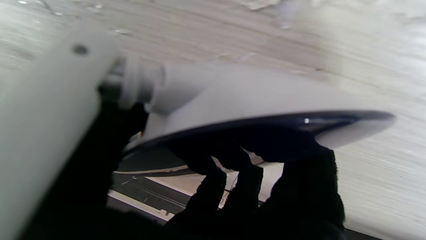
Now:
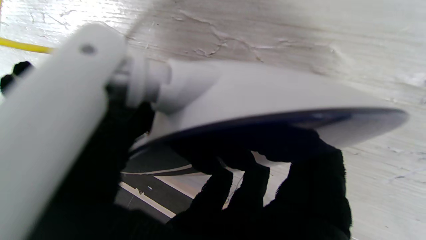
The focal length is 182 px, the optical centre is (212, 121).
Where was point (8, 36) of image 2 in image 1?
out of view
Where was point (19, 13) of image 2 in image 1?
out of view
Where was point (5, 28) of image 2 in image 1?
out of view
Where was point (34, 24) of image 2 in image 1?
out of view
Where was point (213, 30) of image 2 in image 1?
out of view
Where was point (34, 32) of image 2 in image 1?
out of view
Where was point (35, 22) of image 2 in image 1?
out of view
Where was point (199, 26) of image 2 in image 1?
out of view
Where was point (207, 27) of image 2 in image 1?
out of view
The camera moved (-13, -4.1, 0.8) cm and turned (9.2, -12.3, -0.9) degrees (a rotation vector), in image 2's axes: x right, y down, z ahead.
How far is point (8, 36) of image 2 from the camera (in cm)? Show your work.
Same point in image 1: out of view, so can't triangulate
Estimated depth ~ 24.8 cm
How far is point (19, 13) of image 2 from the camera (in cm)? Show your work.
Same point in image 1: out of view, so can't triangulate
Estimated depth ~ 19.7 cm
